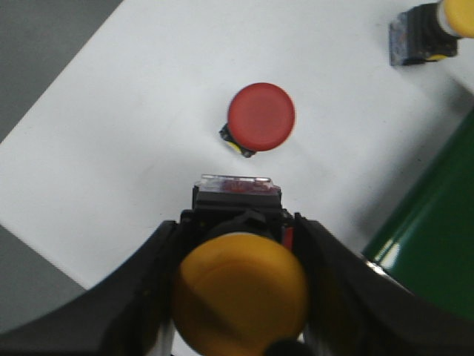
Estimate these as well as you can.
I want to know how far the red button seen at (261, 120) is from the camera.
198 millimetres.
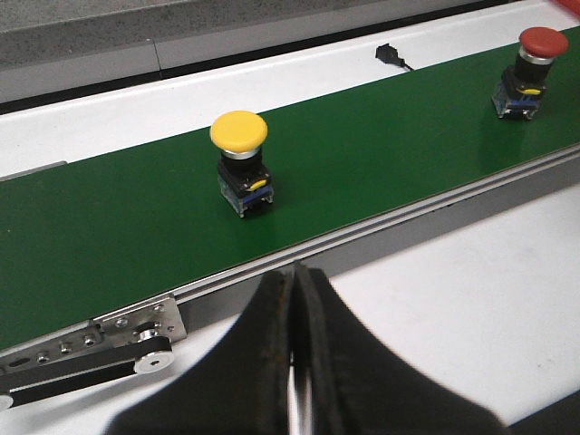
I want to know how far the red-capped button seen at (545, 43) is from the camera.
357 millimetres.
